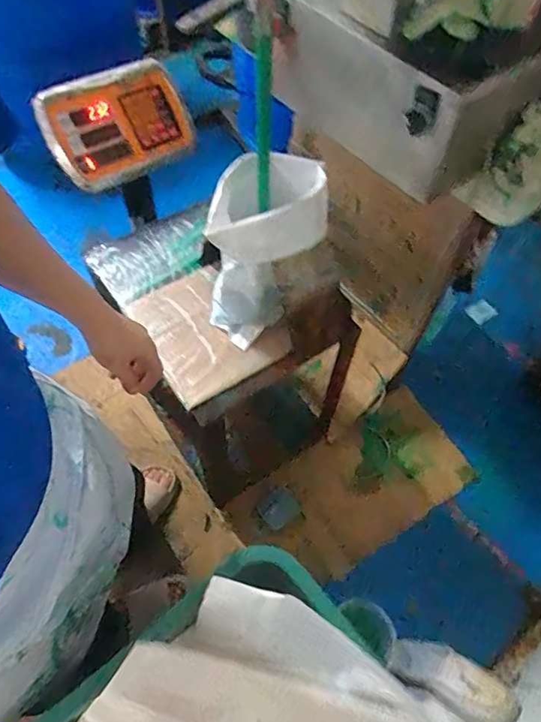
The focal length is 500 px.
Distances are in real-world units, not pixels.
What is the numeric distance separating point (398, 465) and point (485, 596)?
1.110 ft

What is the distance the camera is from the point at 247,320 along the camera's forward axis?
0.789m

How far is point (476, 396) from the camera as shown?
138.5 cm

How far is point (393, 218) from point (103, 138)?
1.729 feet

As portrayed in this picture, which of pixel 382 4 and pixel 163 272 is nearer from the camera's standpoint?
pixel 382 4

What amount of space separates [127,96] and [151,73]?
0.064 m

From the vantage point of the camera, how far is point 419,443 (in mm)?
1261

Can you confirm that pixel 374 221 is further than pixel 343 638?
Yes

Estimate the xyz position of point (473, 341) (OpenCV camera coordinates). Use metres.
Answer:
(0.573, -0.056, 1.397)

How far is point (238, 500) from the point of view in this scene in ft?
3.824

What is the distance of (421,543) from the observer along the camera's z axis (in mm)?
1184

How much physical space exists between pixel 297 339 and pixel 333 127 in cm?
30.3

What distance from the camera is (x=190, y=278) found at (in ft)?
2.823

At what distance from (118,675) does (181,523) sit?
2.198 ft

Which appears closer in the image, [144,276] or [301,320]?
[301,320]

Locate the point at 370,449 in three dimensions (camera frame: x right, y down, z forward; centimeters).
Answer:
(24.8, 22.1, 123.5)

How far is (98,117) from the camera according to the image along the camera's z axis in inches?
32.93

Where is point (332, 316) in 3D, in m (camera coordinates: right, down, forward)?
(0.090, -0.065, 0.727)

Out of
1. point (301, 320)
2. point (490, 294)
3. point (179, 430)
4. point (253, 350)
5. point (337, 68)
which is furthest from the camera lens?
point (490, 294)

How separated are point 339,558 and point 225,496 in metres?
0.309

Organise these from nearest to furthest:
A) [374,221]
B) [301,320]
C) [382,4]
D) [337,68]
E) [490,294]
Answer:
[382,4], [337,68], [301,320], [374,221], [490,294]

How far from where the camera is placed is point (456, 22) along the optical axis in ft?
1.767

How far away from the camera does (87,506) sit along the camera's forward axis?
1.644 feet
